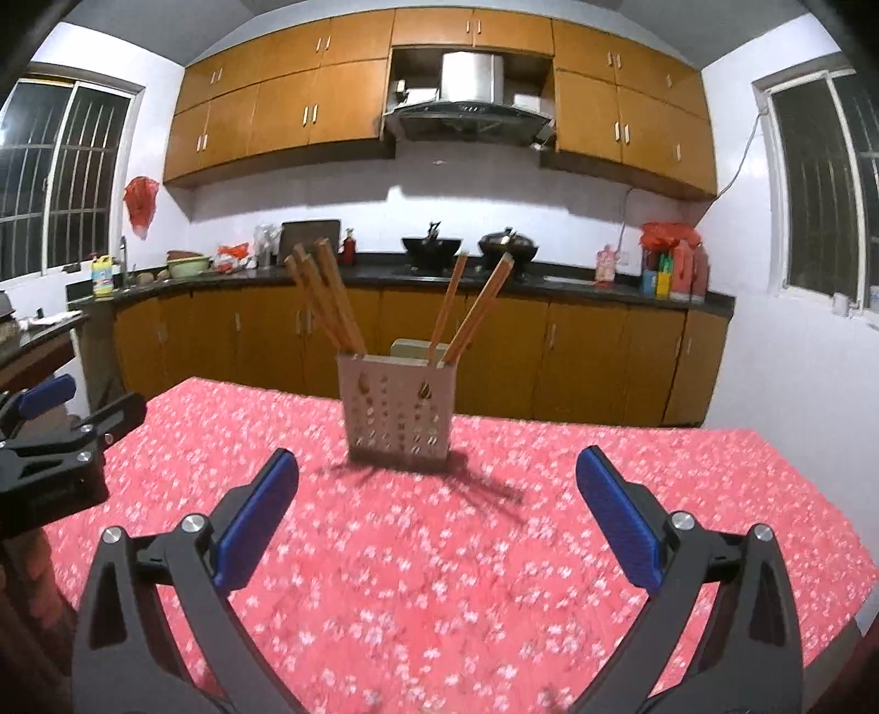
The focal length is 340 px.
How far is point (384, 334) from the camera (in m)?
1.55
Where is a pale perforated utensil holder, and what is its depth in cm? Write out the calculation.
Location: (398, 402)
Edge pixels: (344, 409), (450, 417)
Span in pixels = sqrt((450 - 344)**2 + (417 - 409)**2) = 106 px
True span ~ 12.7 cm
Distance = focal length * true span / span in pixels = 340 * 12.7 / 106 = 40.7 cm
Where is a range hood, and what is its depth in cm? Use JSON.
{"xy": [471, 110], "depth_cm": 133.5}
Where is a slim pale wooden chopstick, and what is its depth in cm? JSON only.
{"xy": [432, 355], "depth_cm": 36.5}
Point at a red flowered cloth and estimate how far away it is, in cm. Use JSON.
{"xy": [477, 589], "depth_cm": 23.8}
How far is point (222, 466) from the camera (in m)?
0.35
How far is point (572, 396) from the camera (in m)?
1.59
